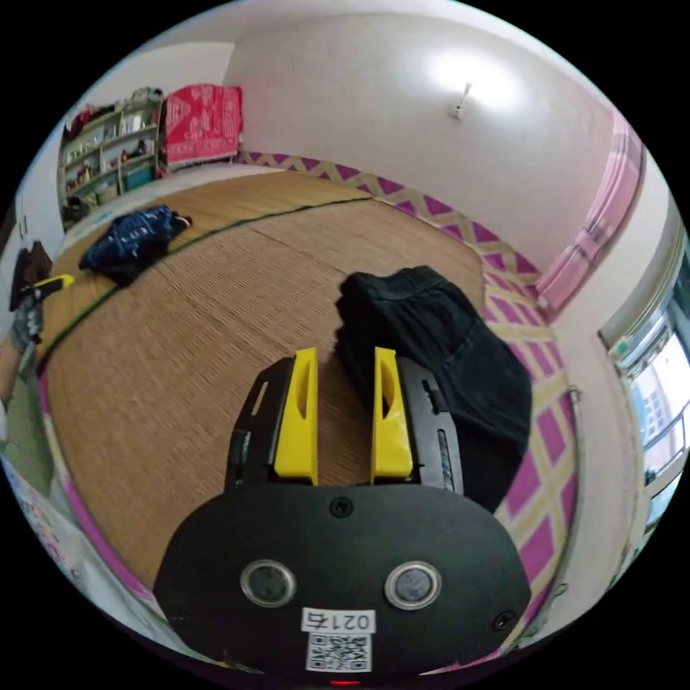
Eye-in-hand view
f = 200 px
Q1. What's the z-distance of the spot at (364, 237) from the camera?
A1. 77.6 cm

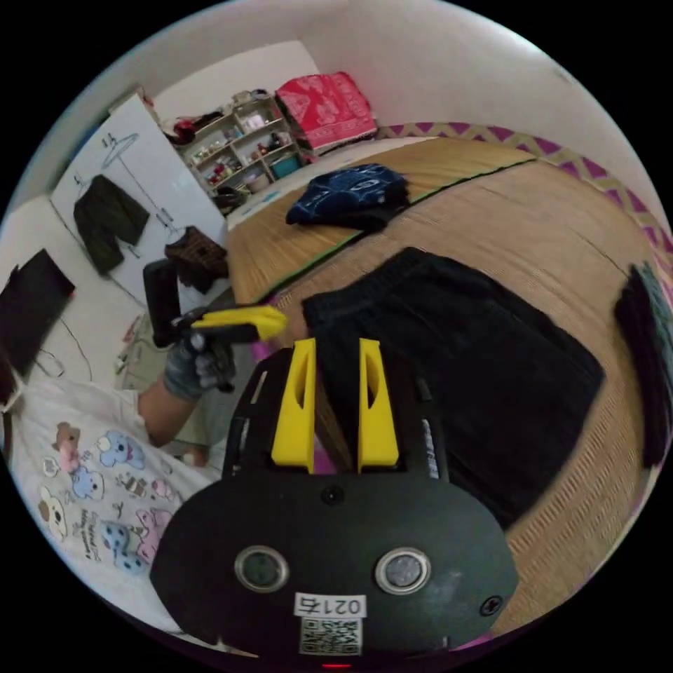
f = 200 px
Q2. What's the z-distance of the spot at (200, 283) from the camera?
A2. 189.5 cm

